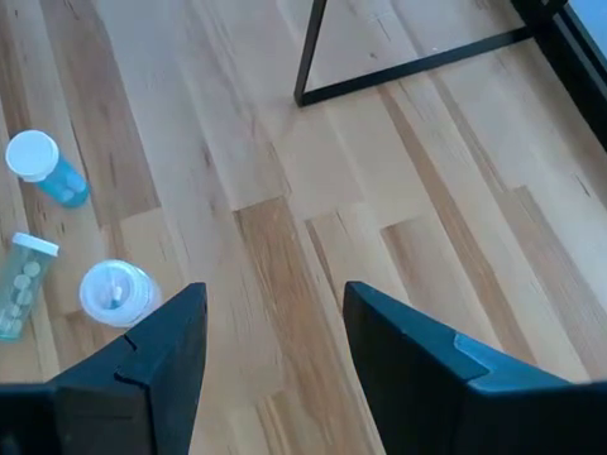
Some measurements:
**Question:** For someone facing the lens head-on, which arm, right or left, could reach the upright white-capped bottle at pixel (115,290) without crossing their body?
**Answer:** right

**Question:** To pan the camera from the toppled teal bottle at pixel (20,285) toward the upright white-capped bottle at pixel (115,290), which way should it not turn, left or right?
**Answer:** left

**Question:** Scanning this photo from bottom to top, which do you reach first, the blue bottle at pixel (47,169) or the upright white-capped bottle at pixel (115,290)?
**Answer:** the upright white-capped bottle

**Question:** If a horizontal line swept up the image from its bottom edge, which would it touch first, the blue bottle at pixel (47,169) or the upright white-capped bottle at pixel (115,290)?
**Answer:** the upright white-capped bottle

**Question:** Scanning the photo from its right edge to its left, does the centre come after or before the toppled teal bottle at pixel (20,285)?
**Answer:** before

